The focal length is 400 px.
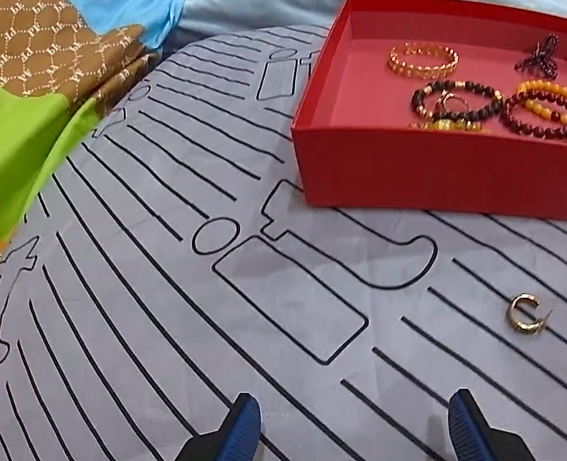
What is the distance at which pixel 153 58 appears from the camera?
1.516 feet

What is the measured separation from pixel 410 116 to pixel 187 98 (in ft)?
0.615

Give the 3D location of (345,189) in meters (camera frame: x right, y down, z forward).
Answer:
(0.029, -0.020, 0.189)

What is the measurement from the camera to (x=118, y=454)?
0.450ft

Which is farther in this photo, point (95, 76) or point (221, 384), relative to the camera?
point (95, 76)

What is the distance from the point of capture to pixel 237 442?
0.093 metres

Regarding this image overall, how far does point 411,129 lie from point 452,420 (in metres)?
0.113

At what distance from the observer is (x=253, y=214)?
8.31 inches

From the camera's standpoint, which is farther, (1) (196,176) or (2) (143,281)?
(1) (196,176)

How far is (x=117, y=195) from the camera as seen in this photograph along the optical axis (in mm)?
250

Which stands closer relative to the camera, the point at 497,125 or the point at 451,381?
the point at 451,381

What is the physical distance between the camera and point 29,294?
20.8 centimetres

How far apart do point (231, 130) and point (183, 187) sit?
0.059 meters

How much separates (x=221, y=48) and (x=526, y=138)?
34.7 centimetres

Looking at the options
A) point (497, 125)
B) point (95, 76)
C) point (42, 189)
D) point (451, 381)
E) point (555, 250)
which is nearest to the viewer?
point (451, 381)

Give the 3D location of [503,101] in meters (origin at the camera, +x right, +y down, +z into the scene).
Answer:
(0.151, -0.099, 0.242)

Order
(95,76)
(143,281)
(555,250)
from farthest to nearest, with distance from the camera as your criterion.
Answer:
(95,76) → (143,281) → (555,250)

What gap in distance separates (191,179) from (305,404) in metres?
0.157

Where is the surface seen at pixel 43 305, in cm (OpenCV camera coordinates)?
(-14.3, 3.7, 19.9)

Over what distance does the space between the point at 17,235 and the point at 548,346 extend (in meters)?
0.340

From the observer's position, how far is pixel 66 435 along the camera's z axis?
0.146 m

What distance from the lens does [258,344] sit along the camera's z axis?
0.159 m

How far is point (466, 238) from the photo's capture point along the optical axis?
174 millimetres
